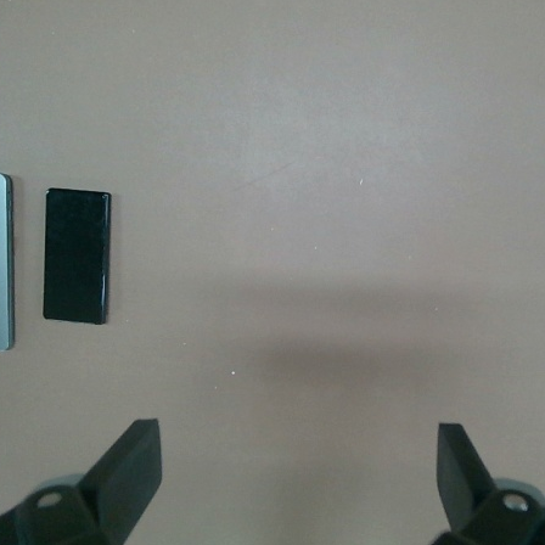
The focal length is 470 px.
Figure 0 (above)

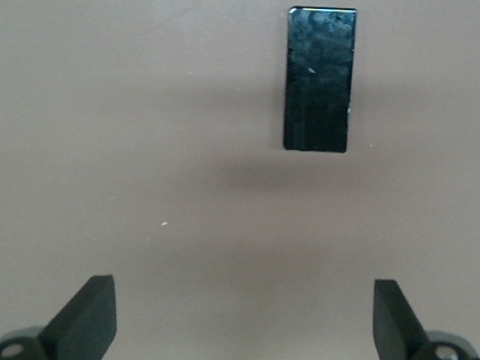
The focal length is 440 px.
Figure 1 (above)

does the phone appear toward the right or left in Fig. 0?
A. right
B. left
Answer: B. left
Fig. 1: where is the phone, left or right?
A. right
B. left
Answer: A. right
